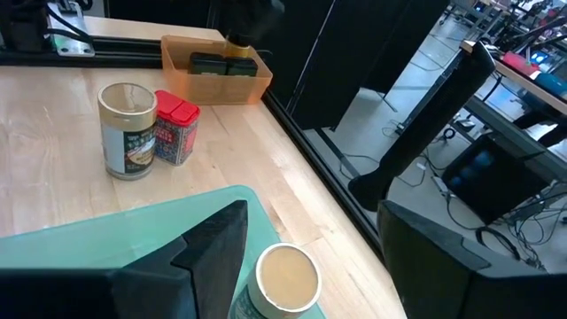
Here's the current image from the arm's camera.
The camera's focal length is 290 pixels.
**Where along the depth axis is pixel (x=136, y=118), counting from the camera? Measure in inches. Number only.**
11.9

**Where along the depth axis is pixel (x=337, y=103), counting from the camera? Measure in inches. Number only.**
75.7

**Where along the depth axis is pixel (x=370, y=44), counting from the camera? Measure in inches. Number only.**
64.2

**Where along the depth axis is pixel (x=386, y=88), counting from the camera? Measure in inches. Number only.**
112.8

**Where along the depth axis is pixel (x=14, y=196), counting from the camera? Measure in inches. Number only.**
12.1

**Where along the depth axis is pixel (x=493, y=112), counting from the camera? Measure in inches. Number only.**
83.9

